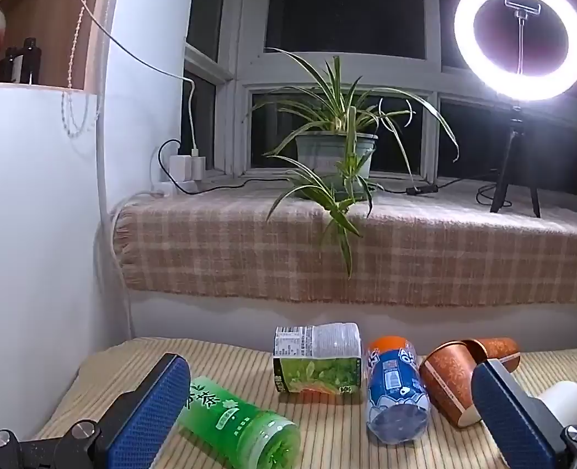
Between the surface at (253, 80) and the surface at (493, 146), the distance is 0.913 m.
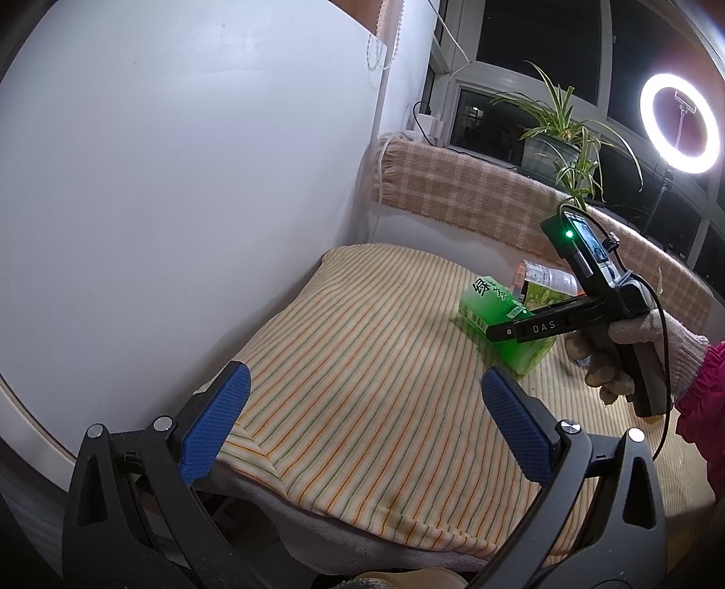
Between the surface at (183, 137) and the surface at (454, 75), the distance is 1.170 m.
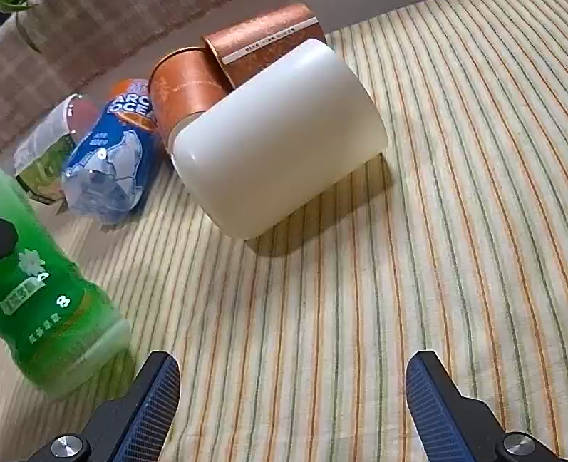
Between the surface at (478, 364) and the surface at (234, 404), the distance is 0.104 m.
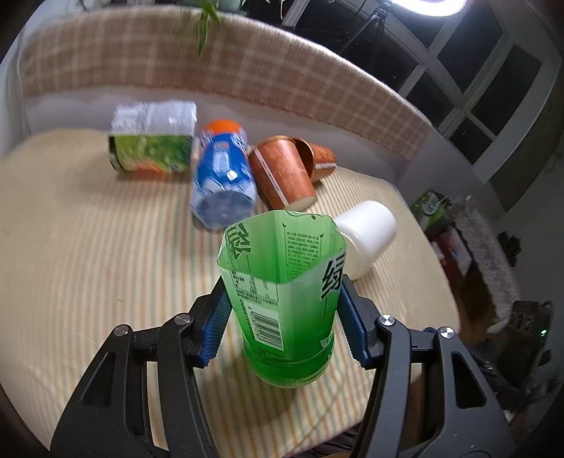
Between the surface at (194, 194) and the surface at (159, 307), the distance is 0.104 m.
